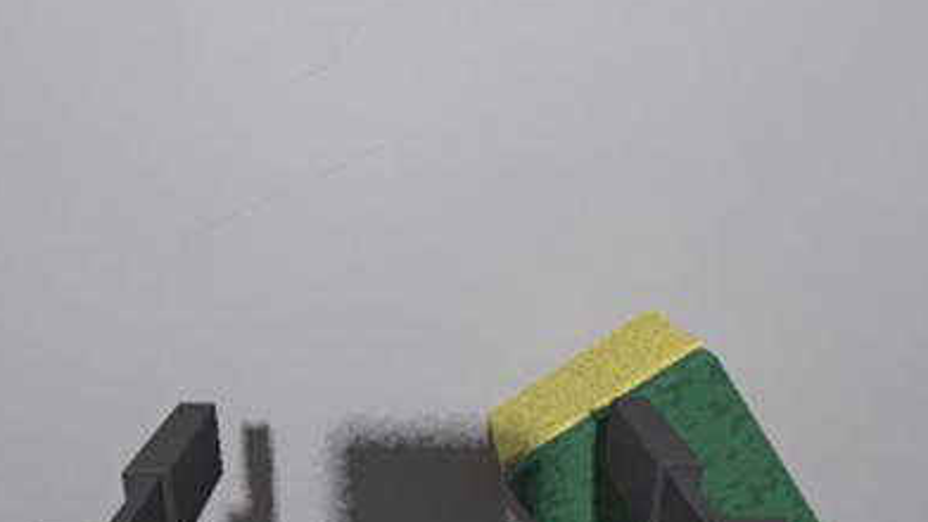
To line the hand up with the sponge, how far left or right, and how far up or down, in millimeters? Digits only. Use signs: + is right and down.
(53, 35)
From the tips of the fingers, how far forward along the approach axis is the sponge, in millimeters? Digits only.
10
